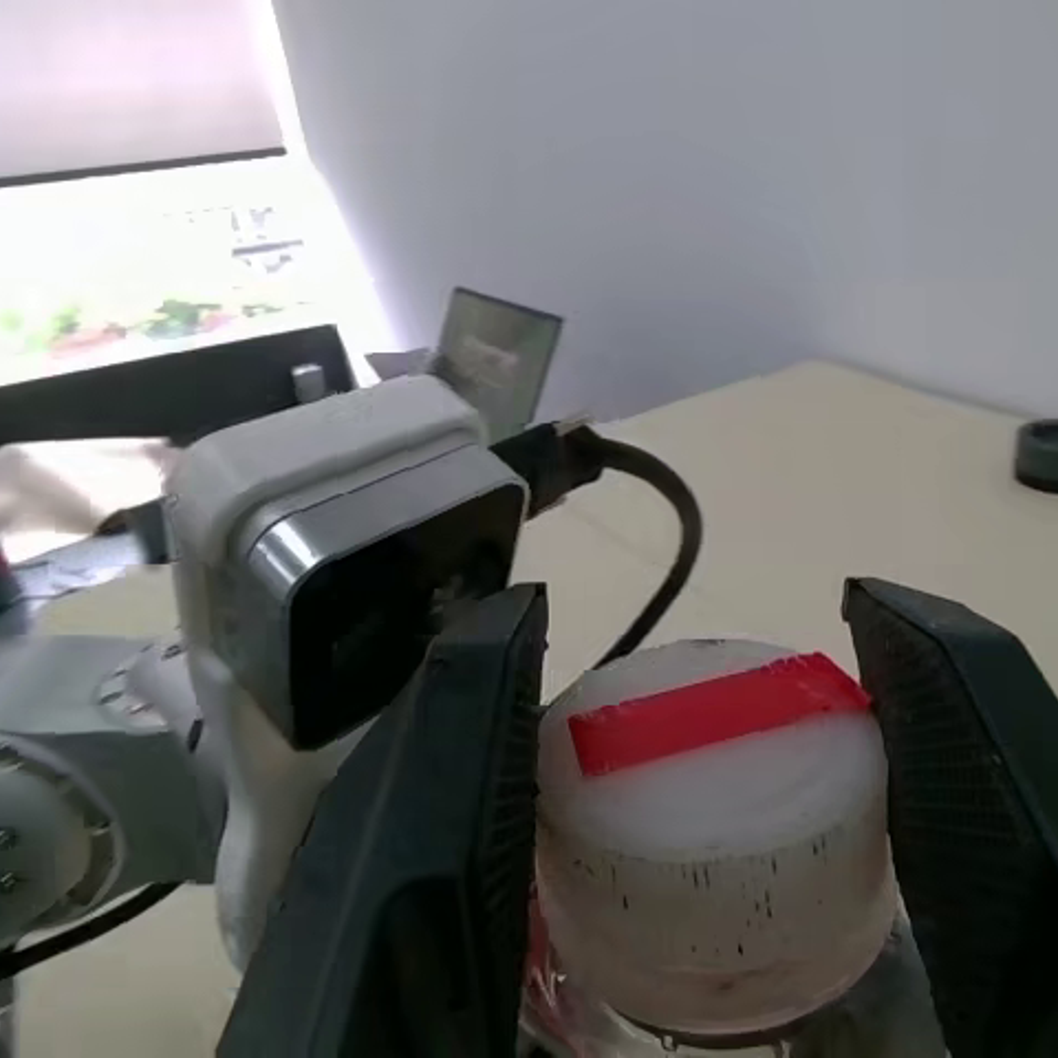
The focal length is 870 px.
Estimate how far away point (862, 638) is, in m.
0.10
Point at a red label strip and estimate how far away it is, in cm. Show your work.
Pixel: (675, 721)
Opposite edges: (573, 745), (851, 678)
Span in the image = sqrt((851 - 573)^2 + (745 - 678)^2) = 286 px
Real span ≈ 3.1 cm
Depth = focal length * real span / span in the image = 870 * 3.1 / 286 = 9.4 cm
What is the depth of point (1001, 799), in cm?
6.4
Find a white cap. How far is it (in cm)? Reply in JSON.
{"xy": [715, 880], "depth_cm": 8.0}
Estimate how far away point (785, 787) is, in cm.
8.4
